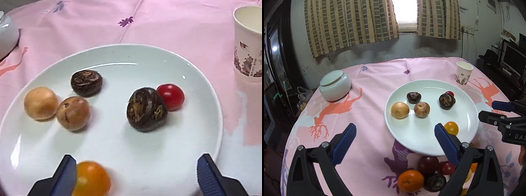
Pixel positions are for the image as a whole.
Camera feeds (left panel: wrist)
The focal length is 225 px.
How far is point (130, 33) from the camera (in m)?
0.373
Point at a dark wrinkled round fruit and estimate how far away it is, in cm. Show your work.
Pixel: (87, 83)
Edge pixels: (70, 83), (102, 83)
Size in pixels = 102 - 70 = 32 px
True size ≈ 4.2 cm
Distance = focal length × true size / size in pixels = 225 × 4.2 / 32 = 29.5 cm
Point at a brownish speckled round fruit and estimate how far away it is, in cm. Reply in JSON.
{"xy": [73, 113], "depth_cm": 23.5}
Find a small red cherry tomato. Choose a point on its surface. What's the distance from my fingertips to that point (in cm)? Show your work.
Where the fingertips would meet: at (140, 162), depth ≈ 12.9 cm
Small red cherry tomato: at (171, 97), depth ≈ 24.3 cm
Forward = object depth - fingertip depth = 24.3 - 12.9 = 11.4 cm
Right of the fingertips ≈ 3.5 cm
Down from the fingertips ≈ -4.1 cm
Distance = √(forward² + right² + down²) = √(11.4² + 3.5² + (-4.1)²) = 12.6 cm
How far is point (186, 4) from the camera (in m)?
0.419
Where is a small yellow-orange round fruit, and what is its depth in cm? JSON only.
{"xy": [91, 181], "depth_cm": 17.6}
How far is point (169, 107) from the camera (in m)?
0.247
